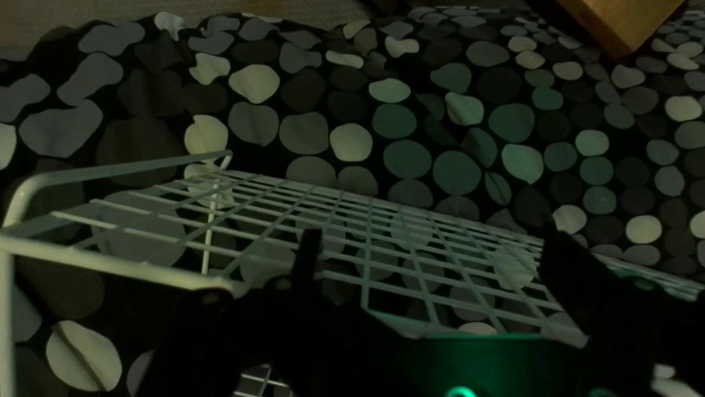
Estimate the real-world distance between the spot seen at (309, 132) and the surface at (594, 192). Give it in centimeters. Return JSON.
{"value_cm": 28.4}

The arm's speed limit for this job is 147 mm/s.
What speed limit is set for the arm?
147 mm/s

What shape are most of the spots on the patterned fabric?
Roughly round

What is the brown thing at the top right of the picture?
It is the corner of a brown, box-like object, possibly made of wood or cardboard.

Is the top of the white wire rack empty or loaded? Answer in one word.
Empty

